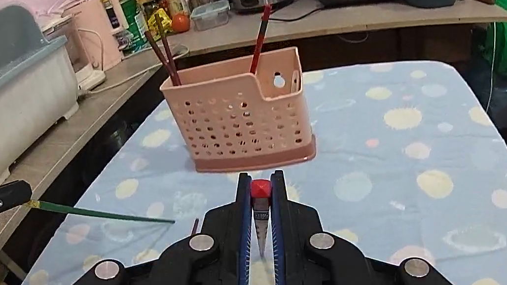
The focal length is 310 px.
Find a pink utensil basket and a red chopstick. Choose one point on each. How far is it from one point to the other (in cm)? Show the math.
Pink utensil basket: at (239, 120), depth ≈ 39.9 cm
Red chopstick: at (255, 57), depth ≈ 39.6 cm
Difference across the image ≈ 8.4 cm
Depth difference = 39.9 − 39.6 = 0.3 cm
Total distance = √(difference across the image² + depth difference²) = √(8.4² + 0.3²) = 8.4 cm
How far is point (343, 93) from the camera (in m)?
0.555
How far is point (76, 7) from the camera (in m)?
0.777
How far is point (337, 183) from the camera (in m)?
0.368
